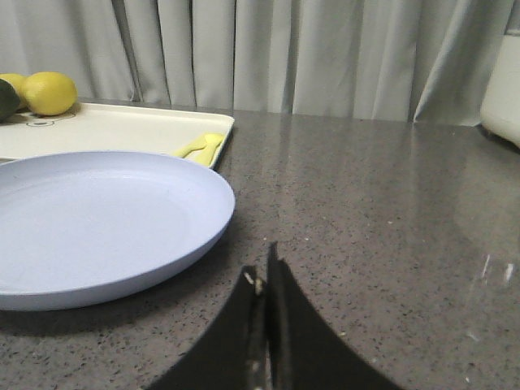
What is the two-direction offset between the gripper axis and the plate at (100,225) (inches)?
left 5.2 inches and down 2.9 inches
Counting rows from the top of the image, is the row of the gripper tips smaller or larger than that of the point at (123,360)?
smaller
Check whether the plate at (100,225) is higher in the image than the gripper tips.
yes
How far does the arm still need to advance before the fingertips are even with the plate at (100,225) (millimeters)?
197 millimeters
